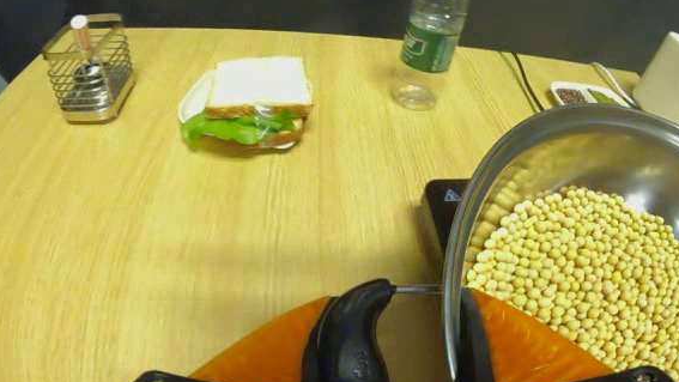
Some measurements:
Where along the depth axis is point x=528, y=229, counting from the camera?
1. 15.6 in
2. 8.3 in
2.
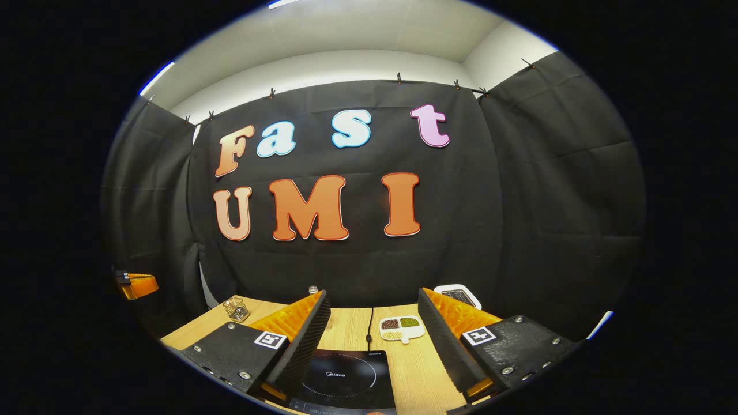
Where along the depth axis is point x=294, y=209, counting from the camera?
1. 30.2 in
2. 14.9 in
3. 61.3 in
1.
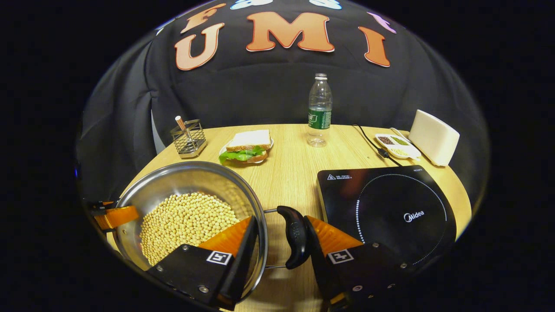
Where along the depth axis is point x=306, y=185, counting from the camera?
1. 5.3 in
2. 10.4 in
2.
